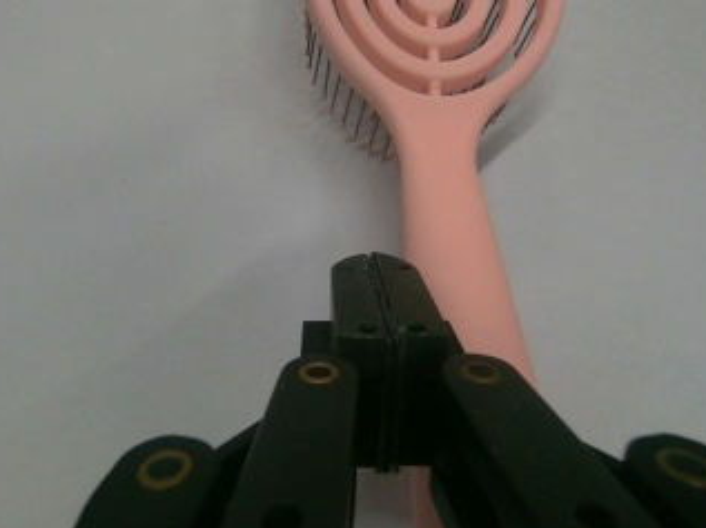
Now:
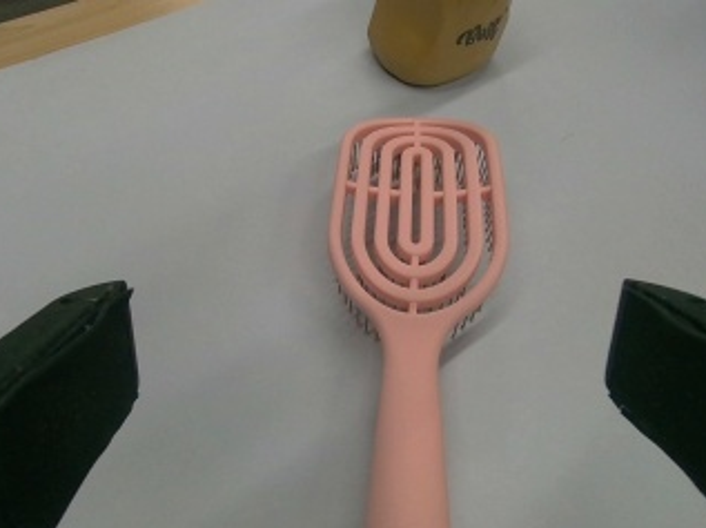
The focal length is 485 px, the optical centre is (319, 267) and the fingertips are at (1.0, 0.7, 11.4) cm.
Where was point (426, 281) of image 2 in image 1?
[449, 52]
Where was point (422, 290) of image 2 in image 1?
[445, 63]
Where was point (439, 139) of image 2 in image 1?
out of view
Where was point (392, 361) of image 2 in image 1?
[416, 158]
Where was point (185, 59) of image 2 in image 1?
out of view
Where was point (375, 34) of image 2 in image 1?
out of view
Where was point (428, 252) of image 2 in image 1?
[449, 11]
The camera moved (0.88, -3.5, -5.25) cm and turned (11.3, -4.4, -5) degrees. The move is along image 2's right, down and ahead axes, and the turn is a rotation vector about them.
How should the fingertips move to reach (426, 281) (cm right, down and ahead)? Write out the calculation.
In image 1: (449, 52)
Lens distortion: small
Without the rotation = (449, 52) rotated by (-11.3, 4.4, 5) degrees = (494, 168)
Parallax in y = 168 - 281 = -113 px
Pixels from centre = 168 - 267 = -99 px
Depth = (focal length * move down - pixels from centre * move ahead) / parallax = (485 * (-3.5) - (-99) * (-5.25)) / (-113) = (-1697.5 - 519.75) / (-113) = -2217.25 / (-113) = 19.6 cm
Right of the camera = (x - centre x) * depth / focal length = (426 - 319) * 19.6 / 485 = 4.3 cm
Down from the camera = (y - centre y) * depth / focal length = (281 - 267) * 19.6 / 485 = 0.6 cm
From the fingertips = (right, down, depth) - fingertips = (4.3, 0.6, 19.6) - (1.0, 0.7, 11.4) = (3.3, -0.1, 8.2) cm
If I closed now, would that point be between the fingertips? no
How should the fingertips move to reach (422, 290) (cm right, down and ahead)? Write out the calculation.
In image 1: (445, 63)
Lens distortion: small
Without the rotation = (445, 63) rotated by (-11.3, 4.4, 5) degrees = (490, 177)
Parallax in y = 177 - 290 = -113 px
Pixels from centre = 177 - 267 = -90 px
Depth = (focal length * move down - pixels from centre * move ahead) / parallax = (485 * (-3.5) - (-90) * (-5.25)) / (-113) = (-1697.5 - 472.5) / (-113) = -2170 / (-113) = 19.2 cm
Right of the camera = (x - centre x) * depth / focal length = (422 - 319) * 19.2 / 485 = 4.1 cm
Down from the camera = (y - centre y) * depth / focal length = (290 - 267) * 19.2 / 485 = 0.9 cm
From the fingertips = (right, down, depth) - fingertips = (4.1, 0.9, 19.2) - (1.0, 0.7, 11.4) = (3.1, 0.2, 7.8) cm
If I closed now, would that point be between the fingertips? no
